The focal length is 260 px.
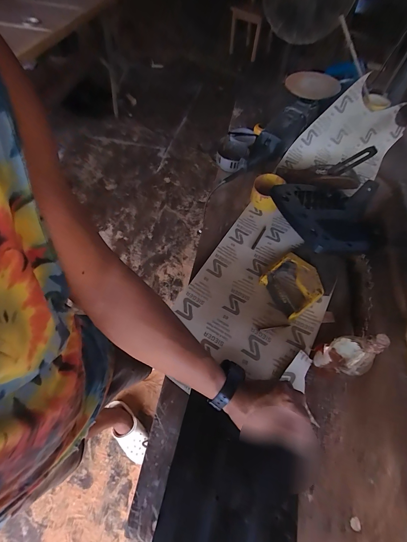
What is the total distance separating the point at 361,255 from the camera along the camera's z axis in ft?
2.032

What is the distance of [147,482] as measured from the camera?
432 millimetres

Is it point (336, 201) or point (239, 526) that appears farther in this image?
point (336, 201)

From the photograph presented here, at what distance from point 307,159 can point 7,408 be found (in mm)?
1061

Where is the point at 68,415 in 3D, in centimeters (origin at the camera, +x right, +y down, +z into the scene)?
(-17.1, 18.3, 32.6)

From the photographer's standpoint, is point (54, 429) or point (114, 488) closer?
point (54, 429)

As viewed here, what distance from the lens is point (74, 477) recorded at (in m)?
1.122

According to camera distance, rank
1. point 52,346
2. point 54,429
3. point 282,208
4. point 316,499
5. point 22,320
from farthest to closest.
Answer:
point 282,208
point 316,499
point 54,429
point 52,346
point 22,320

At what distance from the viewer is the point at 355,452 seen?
46.4 centimetres

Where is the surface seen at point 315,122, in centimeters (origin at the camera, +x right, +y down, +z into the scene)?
(38.8, -51.3, 89.0)

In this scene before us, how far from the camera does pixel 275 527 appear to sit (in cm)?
36.4

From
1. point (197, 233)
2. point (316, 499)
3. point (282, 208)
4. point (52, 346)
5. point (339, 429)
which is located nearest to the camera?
point (52, 346)

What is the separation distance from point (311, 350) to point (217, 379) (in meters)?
0.261

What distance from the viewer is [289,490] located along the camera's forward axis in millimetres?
378

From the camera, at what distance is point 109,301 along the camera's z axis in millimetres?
348

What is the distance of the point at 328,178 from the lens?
32.72 inches

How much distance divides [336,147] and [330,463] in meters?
0.985

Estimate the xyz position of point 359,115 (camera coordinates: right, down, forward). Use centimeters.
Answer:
(53.9, -53.7, 89.0)

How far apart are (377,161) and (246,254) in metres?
0.693

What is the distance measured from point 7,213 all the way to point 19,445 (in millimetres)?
226

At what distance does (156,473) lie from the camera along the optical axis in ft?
1.428

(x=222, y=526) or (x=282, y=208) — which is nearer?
(x=222, y=526)

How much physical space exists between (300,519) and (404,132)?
1145 millimetres
